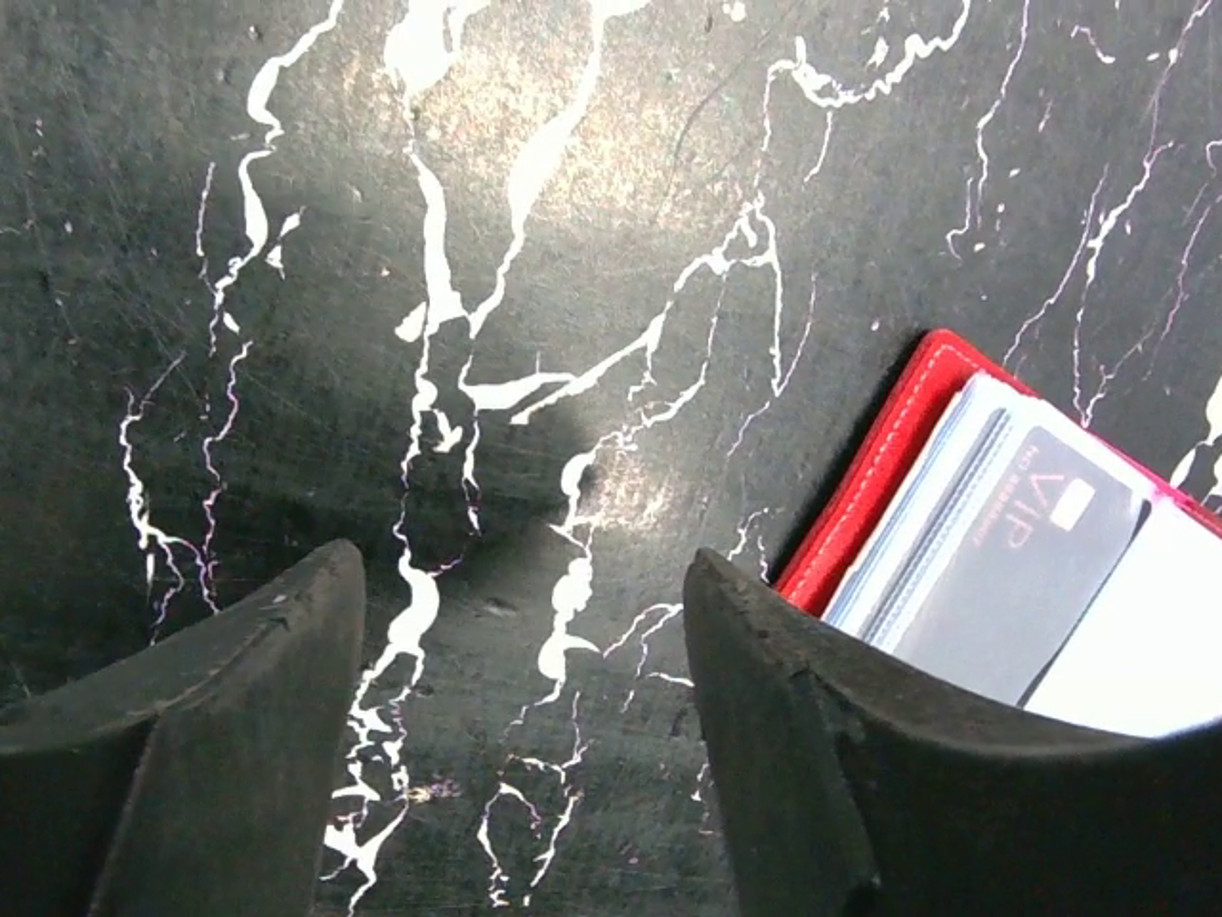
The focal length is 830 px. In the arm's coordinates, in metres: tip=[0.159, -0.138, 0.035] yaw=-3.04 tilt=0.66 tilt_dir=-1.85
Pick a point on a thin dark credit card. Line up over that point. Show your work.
Thin dark credit card: at (1045, 543)
Going straight down, the gripper lands at: (492, 526)
Gap right in the image ≈ 0.127 m
Gap up in the image ≈ -0.010 m
Image right, in the arm's axes = (cos(yaw), sin(yaw)) = (cos(-3.04), sin(-3.04)) = (-0.995, -0.101)
Image up, in the arm's axes = (-sin(yaw), cos(yaw)) = (0.101, -0.995)
Move = gap right × image right + gap up × image up = 0.127 × (-0.995, -0.101) + (-0.010) × (0.101, -0.995) = (-0.127, -0.003) m
New position = tip + move = (0.159, -0.138) + (-0.127, -0.003) = (0.032, -0.141) m
Distance to move = √((-0.127)² + (-0.003)²) = 0.127 m
Lined up before moving (within 0.02 m)? 0.127 ≥ 0.02, so no
